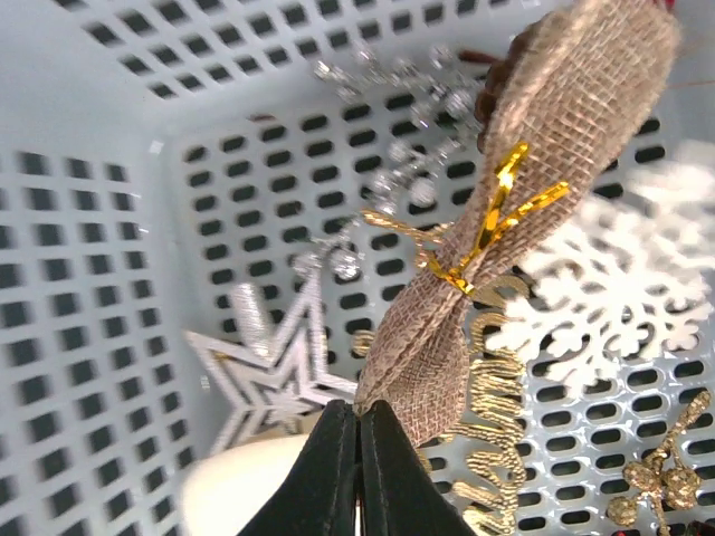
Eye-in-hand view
- Please compute the straight-line distance between pixel (62, 379) and pixel (528, 343). In cm, please. Leave out the unit.
= 14.7
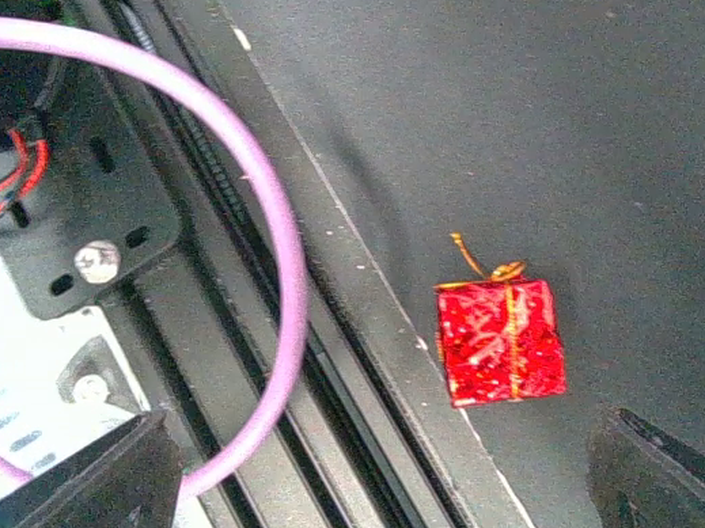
- Please compute the straight-line distance between pixel (68, 466) and pixel (341, 349). In cm, please. Leave out the unit.
= 13.0
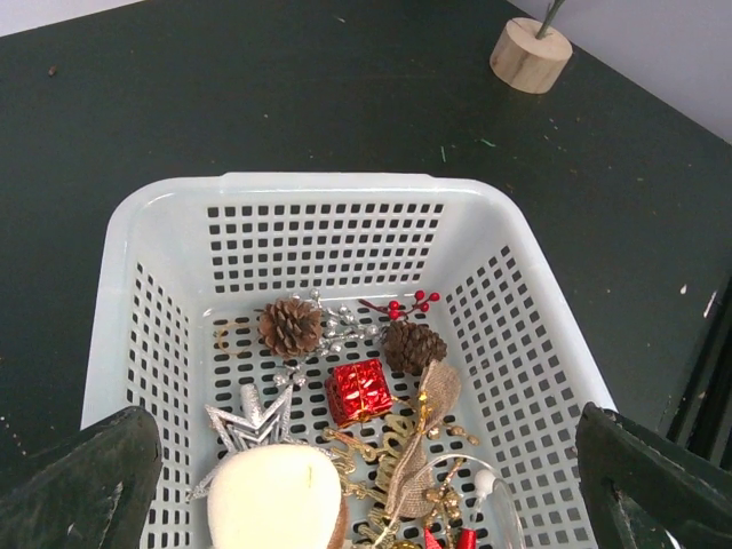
- Please compute the straight-line distance between pixel (658, 151) and pixel (691, 203). In cm, please. Leave out the unit.
= 9.0
